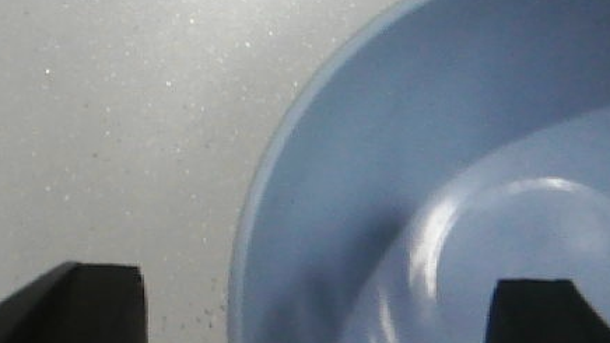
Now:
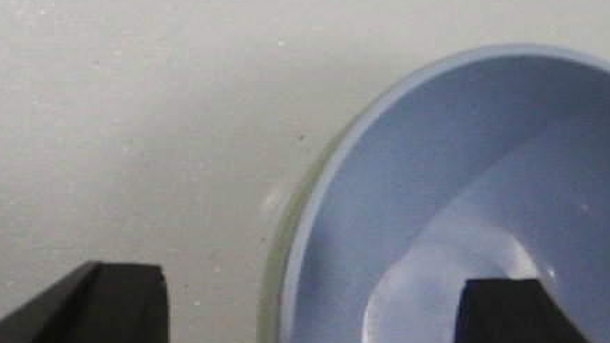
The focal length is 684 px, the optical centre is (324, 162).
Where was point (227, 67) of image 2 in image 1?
out of view
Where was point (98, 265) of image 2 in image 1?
on the gripper
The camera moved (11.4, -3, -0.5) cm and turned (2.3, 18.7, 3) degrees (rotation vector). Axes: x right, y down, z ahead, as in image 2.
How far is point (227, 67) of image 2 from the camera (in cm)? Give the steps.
Match in image 1: out of view, so can't triangulate
Depth by eye ≈ 21.4 cm
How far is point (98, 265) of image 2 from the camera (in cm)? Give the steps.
Match in image 1: it moves with the camera, so can't triangulate
Depth by eye ≈ 10.9 cm
